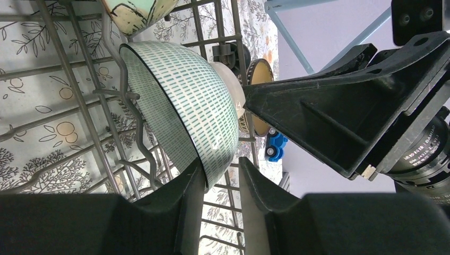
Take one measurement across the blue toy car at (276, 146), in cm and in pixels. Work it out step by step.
True size ≈ 4.1 cm
Edge pixels: (266, 143), (283, 148)
Apparent size = √((283 − 266)² + (148 − 143)²) = 18 px
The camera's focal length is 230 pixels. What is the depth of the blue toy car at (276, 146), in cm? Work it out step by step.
Distance = focal length × true size / apparent size = 230 × 4.1 / 18 = 52.4 cm
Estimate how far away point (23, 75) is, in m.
0.131
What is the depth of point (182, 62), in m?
0.123
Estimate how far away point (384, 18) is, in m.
0.317
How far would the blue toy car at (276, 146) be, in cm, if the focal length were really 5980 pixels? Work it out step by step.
Distance = focal length × true size / apparent size = 5980 × 4.1 / 18 = 1362.1 cm
